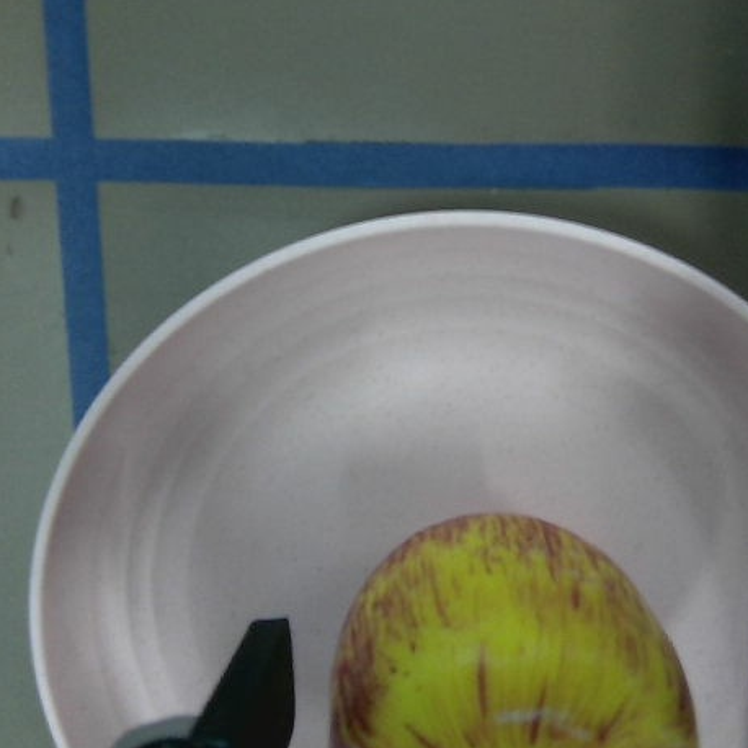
the apple observed depth - 127 millimetres
the apple L-R distance from jaws - 6 millimetres to the left
